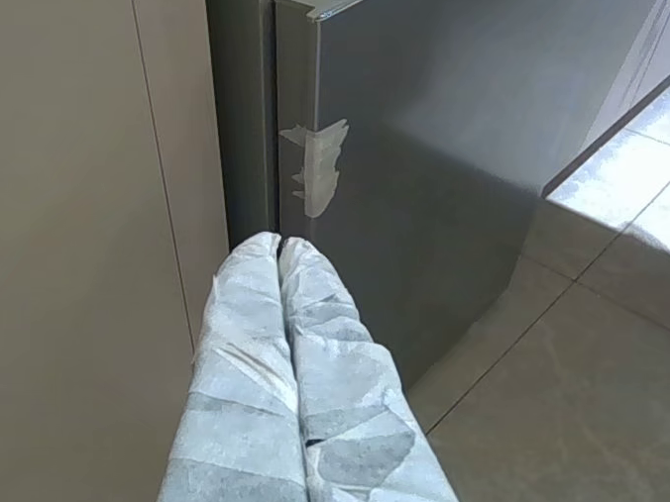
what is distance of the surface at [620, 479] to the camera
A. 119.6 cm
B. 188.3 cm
A
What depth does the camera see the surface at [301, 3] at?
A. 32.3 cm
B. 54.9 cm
B
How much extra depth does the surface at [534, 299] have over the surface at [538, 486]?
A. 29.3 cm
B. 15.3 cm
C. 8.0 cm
A
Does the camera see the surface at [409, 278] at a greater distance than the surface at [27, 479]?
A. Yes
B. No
A
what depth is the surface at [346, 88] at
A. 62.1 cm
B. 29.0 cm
A
